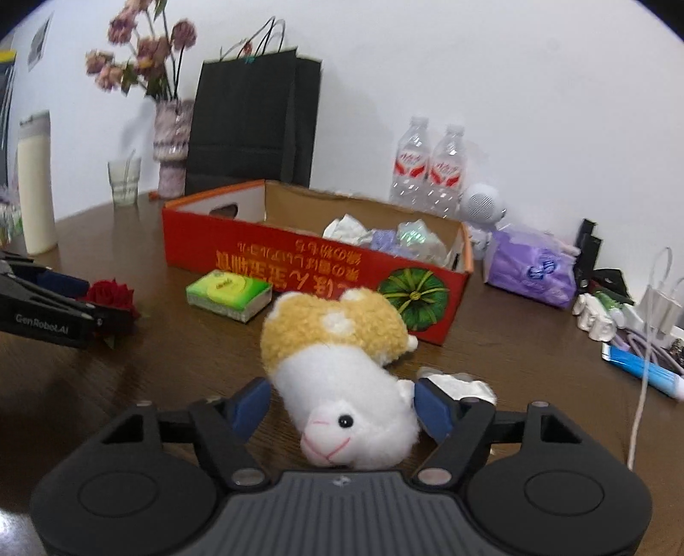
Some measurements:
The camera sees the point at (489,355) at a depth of twenty-seven centimetres.
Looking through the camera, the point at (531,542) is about three centimetres away.
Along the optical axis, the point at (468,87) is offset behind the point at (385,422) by thirty-two centimetres.
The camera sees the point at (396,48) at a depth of forty-five centimetres.
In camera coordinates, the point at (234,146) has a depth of fifty-three centimetres.
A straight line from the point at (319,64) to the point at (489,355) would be sixty centimetres long.
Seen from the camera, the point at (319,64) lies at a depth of fifty centimetres.
